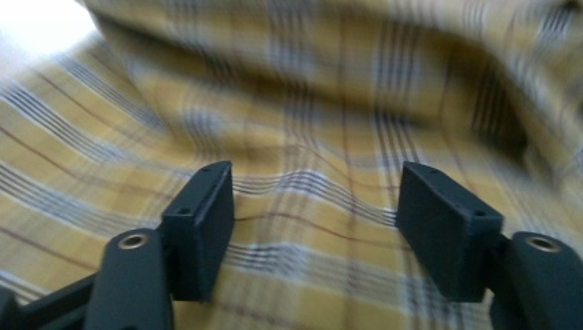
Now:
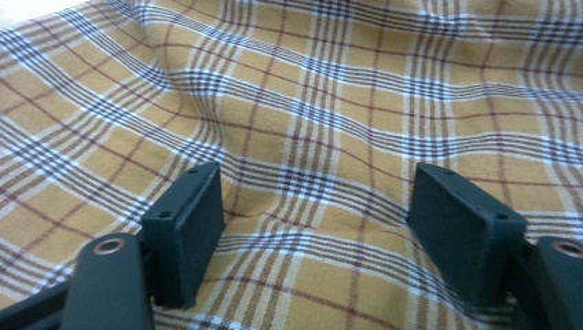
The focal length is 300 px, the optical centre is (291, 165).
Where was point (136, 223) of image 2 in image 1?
hidden
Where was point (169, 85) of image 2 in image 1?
[159, 129]
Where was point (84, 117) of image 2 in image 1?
[82, 162]
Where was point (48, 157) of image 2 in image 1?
[52, 203]
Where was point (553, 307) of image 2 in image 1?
on the gripper
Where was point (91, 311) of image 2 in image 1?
on the gripper
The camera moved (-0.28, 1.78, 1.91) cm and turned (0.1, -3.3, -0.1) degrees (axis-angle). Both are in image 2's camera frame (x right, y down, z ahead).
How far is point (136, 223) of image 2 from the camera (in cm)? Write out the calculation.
Match in image 1: hidden, so can't triangulate
Depth by eye ≈ 9.4 cm
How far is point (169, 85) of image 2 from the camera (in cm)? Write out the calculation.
Match in image 1: (159, 129)
Lens distortion: small
Without the rotation = (159, 129) rotated by (-0.1, 3.3, 0.1) degrees = (179, 130)
Shift in y = 130 − 85 = 45 px
Pixels from centre = 130 − 165 = -35 px
Depth = (focal length × move down − pixels from centre × move ahead) ÷ shift = (300 × 1.78 − (-35) × 1.91) ÷ 45 = (534 − (-66.85)) ÷ 45 = 600.85 ÷ 45 = 13.4 cm
